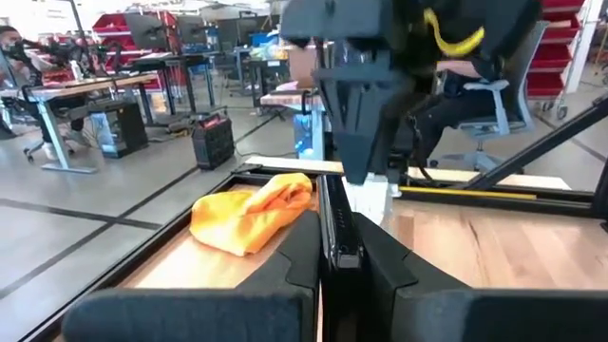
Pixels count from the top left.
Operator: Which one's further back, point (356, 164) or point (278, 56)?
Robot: Point (278, 56).
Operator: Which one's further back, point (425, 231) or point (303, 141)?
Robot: Point (303, 141).
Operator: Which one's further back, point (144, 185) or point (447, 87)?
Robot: Point (144, 185).
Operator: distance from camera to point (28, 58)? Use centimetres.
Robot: About 285 centimetres.
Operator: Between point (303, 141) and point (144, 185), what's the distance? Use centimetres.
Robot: About 144 centimetres.
